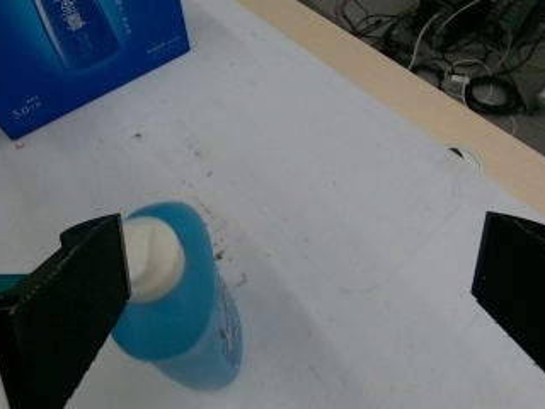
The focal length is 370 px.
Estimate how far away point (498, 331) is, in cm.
30.1
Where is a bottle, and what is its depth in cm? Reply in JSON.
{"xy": [176, 329], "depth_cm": 15.8}
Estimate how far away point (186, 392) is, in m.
0.287
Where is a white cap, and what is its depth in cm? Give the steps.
Location: (154, 249)
Opposite edges: (151, 219), (159, 297)
Apparent size = sqrt((159 - 151)^2 + (297 - 219)^2) = 78 px
Physical size: about 3.1 cm
Distance from the camera = focal length * physical size / apparent size = 370 * 3.1 / 78 = 14.7 cm
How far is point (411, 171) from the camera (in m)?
0.384
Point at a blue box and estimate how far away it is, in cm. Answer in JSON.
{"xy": [36, 55], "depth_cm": 37.7}
